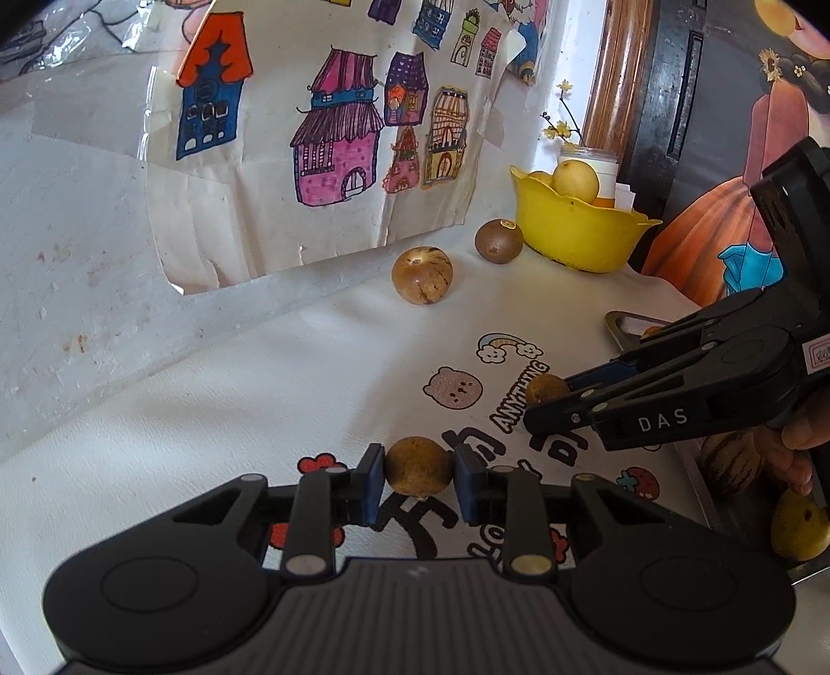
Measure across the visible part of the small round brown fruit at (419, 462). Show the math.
Physical size: about 2.4 cm
Edges: (419, 436), (419, 497)
Size in pixels = 497 - 436 = 61 px
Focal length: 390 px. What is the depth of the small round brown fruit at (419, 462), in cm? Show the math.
Depth = focal length * physical size / size in pixels = 390 * 2.4 / 61 = 15.3 cm
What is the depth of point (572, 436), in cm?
21.3
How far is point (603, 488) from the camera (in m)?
0.086
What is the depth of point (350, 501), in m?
0.103
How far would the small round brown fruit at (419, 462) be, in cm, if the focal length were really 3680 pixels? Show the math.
Depth = focal length * physical size / size in pixels = 3680 * 2.4 / 61 = 144.8 cm
